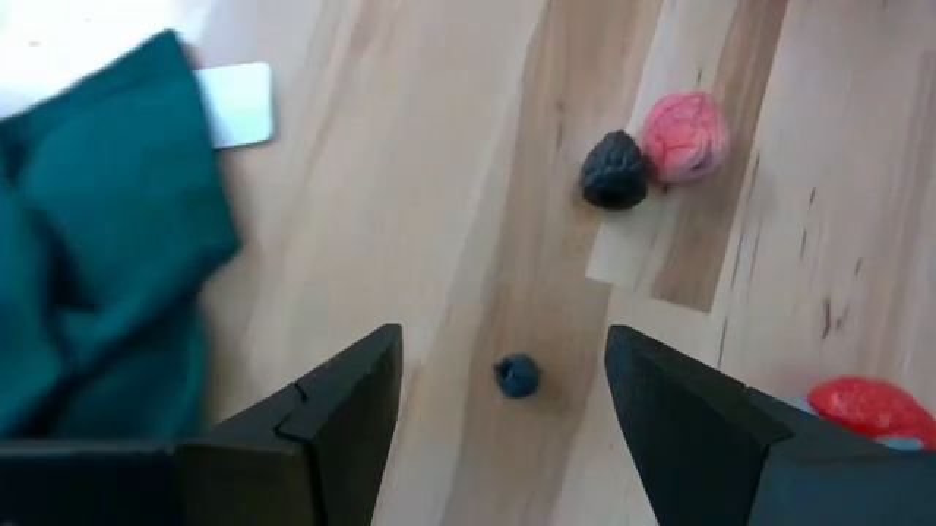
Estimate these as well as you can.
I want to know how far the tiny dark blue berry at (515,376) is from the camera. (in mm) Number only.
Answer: 159
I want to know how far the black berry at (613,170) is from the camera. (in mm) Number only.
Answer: 156
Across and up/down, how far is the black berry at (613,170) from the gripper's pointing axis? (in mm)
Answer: right: 36, up: 32
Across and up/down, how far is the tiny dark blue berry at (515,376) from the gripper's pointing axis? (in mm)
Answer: right: 4, down: 33
